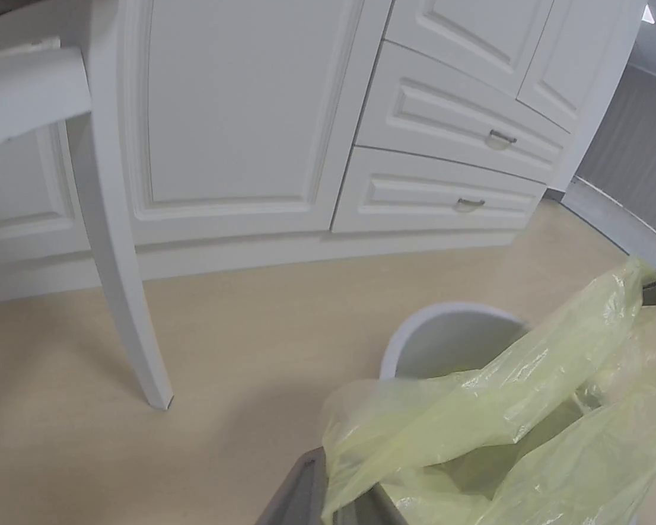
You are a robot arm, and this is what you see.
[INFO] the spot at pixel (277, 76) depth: 40.5 cm.
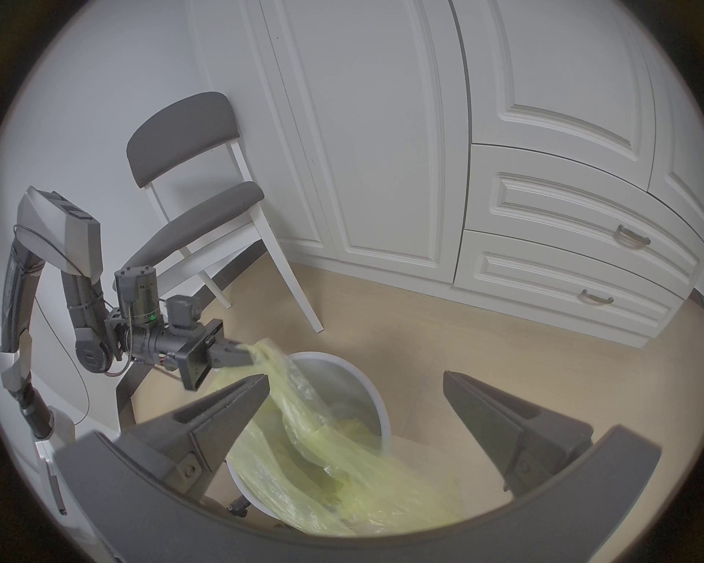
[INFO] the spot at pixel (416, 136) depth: 30.2 cm.
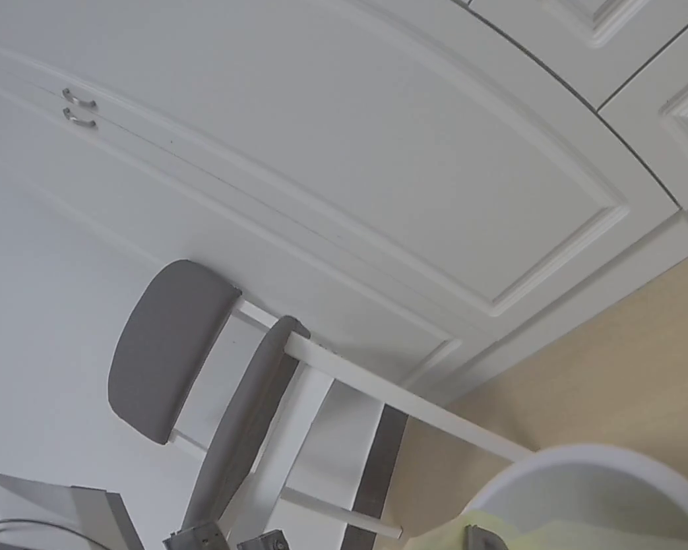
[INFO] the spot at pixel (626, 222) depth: 36.2 cm.
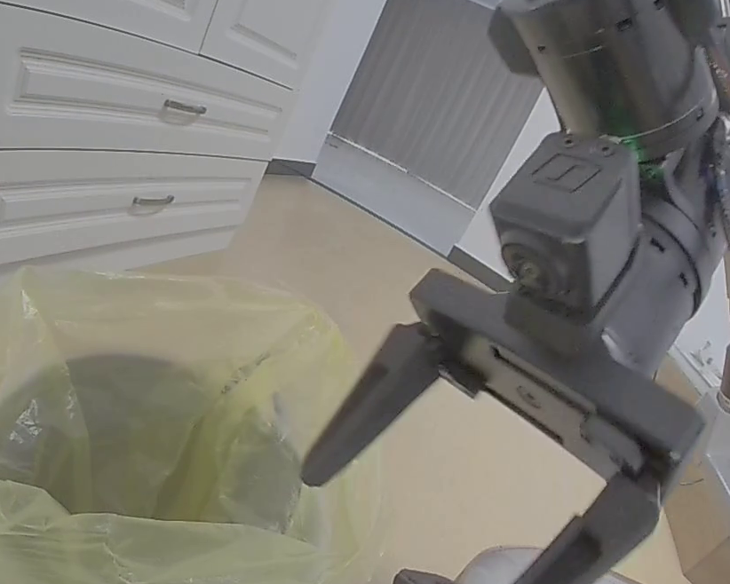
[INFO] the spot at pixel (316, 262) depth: 150.6 cm.
